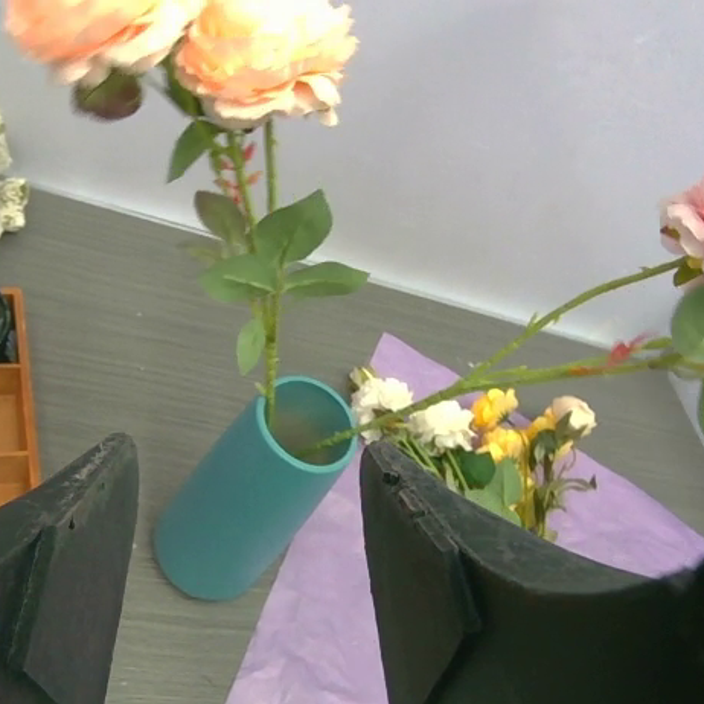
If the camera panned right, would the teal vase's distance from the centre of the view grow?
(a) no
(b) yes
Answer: b
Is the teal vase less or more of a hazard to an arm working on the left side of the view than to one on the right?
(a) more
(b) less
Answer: a
